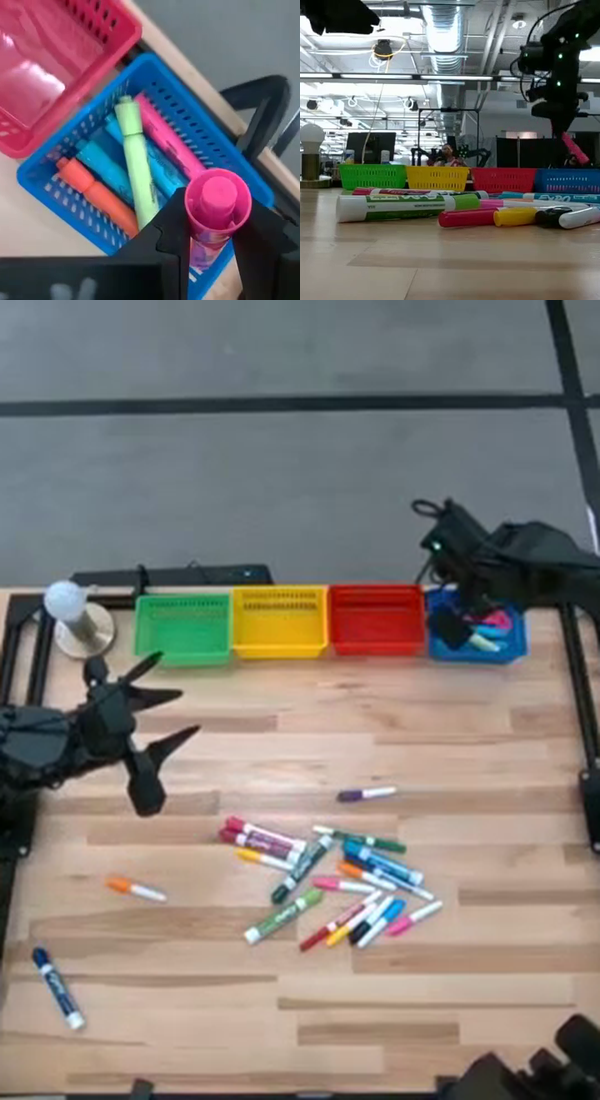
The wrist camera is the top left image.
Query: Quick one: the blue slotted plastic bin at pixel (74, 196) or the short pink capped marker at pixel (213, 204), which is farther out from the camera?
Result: The blue slotted plastic bin
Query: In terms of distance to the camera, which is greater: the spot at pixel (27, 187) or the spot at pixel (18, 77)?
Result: The spot at pixel (18, 77)
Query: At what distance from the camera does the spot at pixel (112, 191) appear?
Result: ~223 millimetres
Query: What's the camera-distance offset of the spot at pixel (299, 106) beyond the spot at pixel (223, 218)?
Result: ~1280 millimetres
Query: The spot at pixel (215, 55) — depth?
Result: ~1204 millimetres
